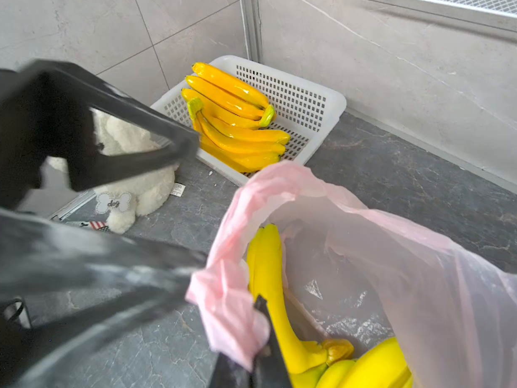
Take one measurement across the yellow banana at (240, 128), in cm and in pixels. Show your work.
Real size ≈ 17.7 cm
Edges: (208, 119), (287, 143)
Size in pixels = √((287 − 208)² + (143 − 119)²) = 83 px
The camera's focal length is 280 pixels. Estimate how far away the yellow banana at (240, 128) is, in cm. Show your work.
Distance from the camera = focal length × real size / size in pixels = 280 × 17.7 / 83 = 59.7 cm
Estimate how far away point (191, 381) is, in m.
0.371
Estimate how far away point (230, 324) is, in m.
0.073
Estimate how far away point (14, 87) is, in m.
0.115
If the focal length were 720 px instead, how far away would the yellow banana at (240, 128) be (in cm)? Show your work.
Distance from the camera = focal length × real size / size in pixels = 720 × 17.7 / 83 = 153.5 cm
